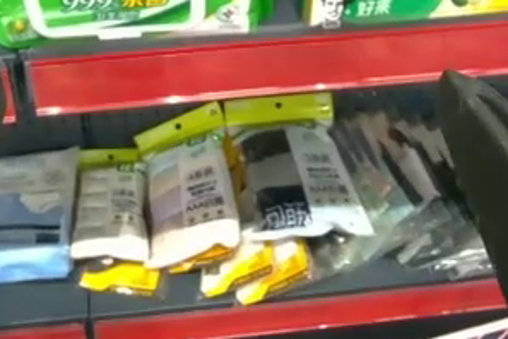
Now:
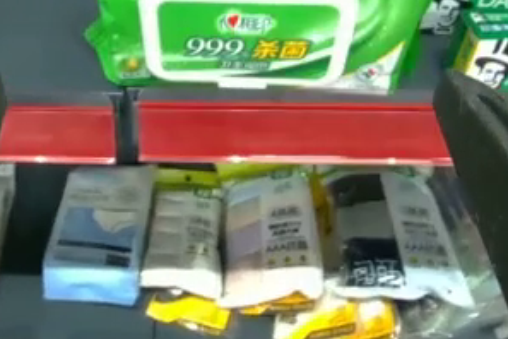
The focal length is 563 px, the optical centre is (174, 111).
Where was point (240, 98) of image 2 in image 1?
[121, 49]
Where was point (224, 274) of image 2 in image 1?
[150, 238]
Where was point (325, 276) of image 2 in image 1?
[242, 226]
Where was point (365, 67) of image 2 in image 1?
[223, 8]
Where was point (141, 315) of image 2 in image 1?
[74, 287]
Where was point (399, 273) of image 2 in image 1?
[306, 213]
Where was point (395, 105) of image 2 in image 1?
[259, 41]
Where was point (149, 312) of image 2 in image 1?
[83, 283]
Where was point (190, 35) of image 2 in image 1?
out of view
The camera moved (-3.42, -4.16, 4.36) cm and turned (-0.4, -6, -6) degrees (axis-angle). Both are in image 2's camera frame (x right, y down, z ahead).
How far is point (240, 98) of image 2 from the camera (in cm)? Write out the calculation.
Match in image 1: (121, 49)
Lens distortion: small
Corrected for the turn = (121, 49) rotated by (0.4, 6, 6) degrees = (187, 43)
Shift in y = 43 − 98 = -55 px
Pixels from centre = 43 − 111 = -68 px
Depth = (focal length × move down − pixels from centre × move ahead) / shift = (563 × (-4.16) − (-68) × 4.36) / (-55) = (-2342.08 − (-296.48)) / (-55) = -2045.6 / (-55) = 37.2 cm
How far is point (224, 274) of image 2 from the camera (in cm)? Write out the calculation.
Match in image 1: (150, 238)
Lens distortion: small
Corrected for the turn = (150, 238) rotated by (0.4, 6, 6) degrees = (196, 234)
Shift in y = 234 − 274 = -40 px
Pixels from centre = 234 − 111 = 123 px
Depth = (focal length × move down − pixels from centre × move ahead) / shift = (563 × (-4.16) − 123 × 4.36) / (-40) = (-2342.08 − 536.28) / (-40) = -2878.36 / (-40) = 72.0 cm
